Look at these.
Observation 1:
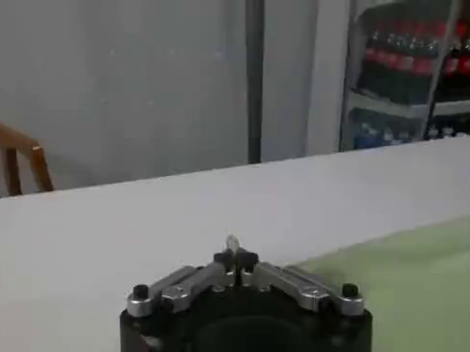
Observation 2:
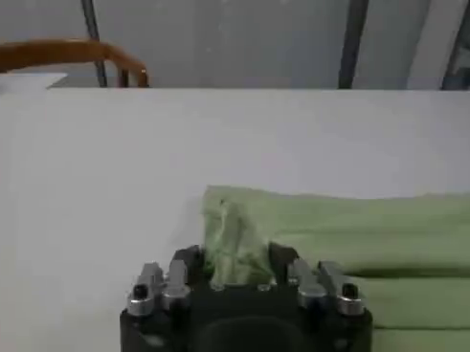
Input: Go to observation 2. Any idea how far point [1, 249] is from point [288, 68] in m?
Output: 1.53
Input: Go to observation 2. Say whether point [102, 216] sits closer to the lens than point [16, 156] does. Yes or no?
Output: yes
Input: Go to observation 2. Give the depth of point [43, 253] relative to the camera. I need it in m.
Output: 0.23
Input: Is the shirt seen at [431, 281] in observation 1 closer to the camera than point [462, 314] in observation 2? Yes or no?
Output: no
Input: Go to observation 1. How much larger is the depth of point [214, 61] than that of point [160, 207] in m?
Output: 1.05
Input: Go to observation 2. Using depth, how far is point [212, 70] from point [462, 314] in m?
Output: 1.53
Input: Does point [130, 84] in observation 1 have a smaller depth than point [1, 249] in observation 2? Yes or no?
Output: no
